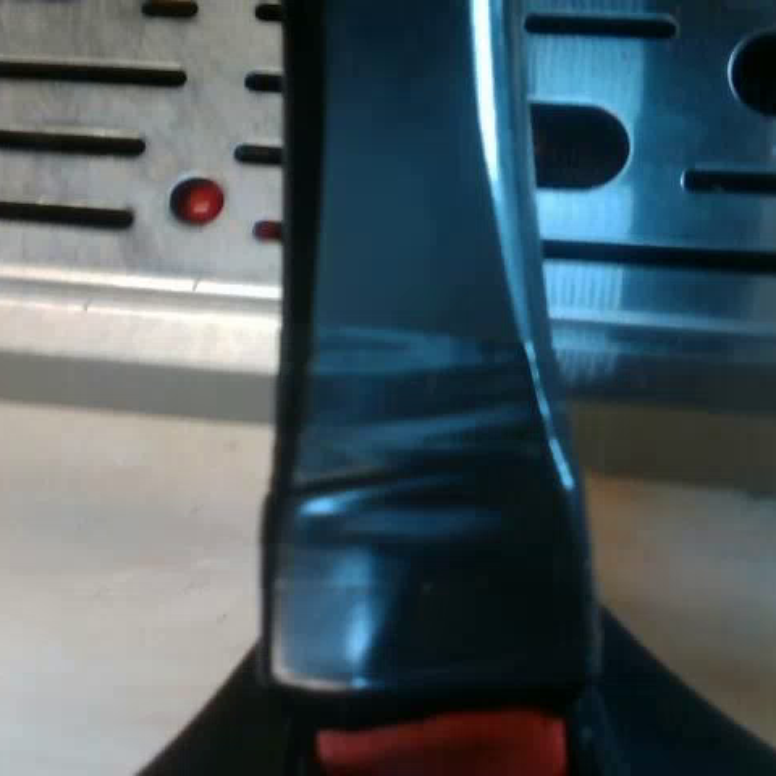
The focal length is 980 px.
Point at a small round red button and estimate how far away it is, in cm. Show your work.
Pixel: (198, 198)
Edges: (172, 202), (223, 202)
Size in pixels = 223 − 172 = 51 px
Actual size ≈ 1.0 cm
Depth = focal length × actual size ÷ size in pixels = 980 × 1.0 ÷ 51 = 19.2 cm
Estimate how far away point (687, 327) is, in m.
0.18
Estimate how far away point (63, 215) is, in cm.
20.0
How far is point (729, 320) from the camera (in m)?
0.18
